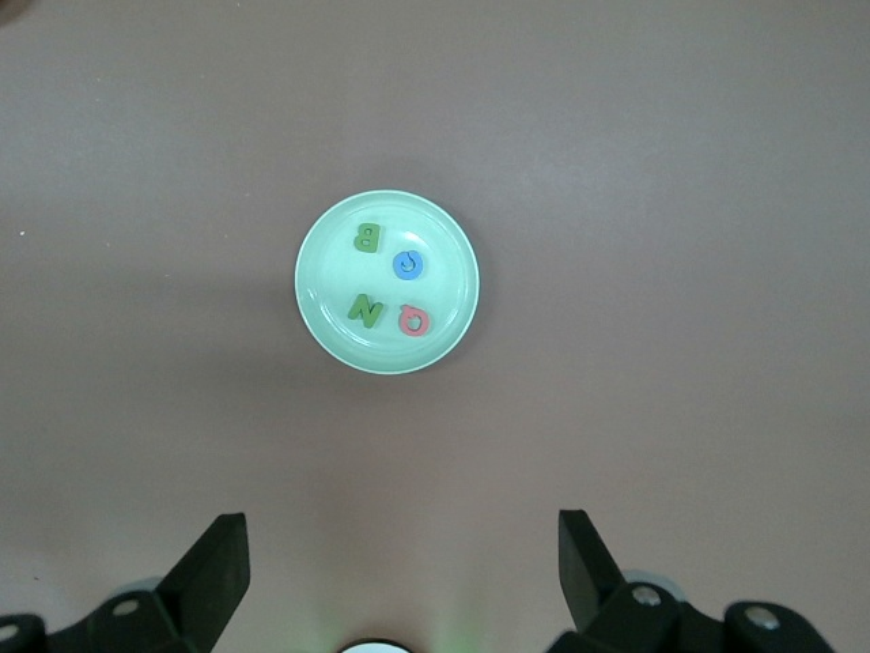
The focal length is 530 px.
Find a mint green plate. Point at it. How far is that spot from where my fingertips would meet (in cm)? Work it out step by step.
Where the fingertips would meet: pixel (403, 520), depth ~ 16.4 cm
Mint green plate: pixel (388, 279), depth ~ 58.5 cm
Ahead = object depth - fingertip depth = 58.5 - 16.4 = 42.1 cm
Right of the fingertips ~ -4.5 cm
Down from the fingertips ~ -11.4 cm
Straight-line distance = sqrt(ahead**2 + right**2 + down**2) = sqrt(42.1**2 + (-4.5)**2 + (-11.4)**2) = 43.8 cm
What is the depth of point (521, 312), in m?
0.591
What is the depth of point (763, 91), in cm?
53.7
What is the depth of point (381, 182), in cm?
56.9
